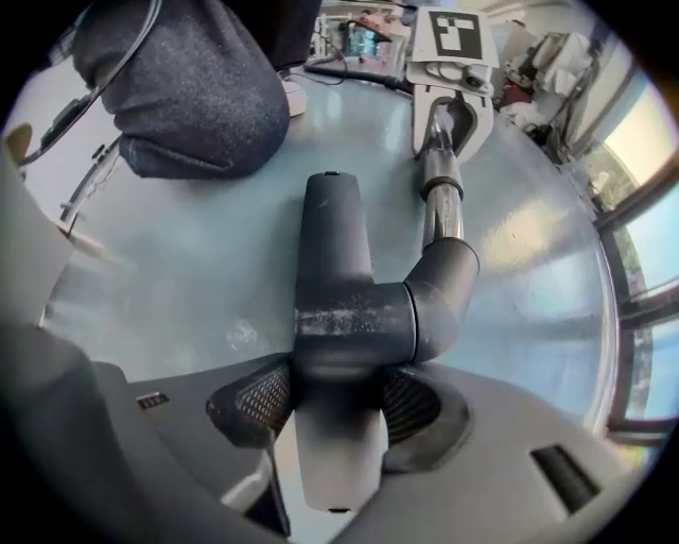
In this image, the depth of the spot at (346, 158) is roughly 188 millimeters.
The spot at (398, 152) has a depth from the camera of 194 millimeters.
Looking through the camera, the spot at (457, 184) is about 134 millimeters away.
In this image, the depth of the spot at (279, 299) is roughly 161 millimeters.
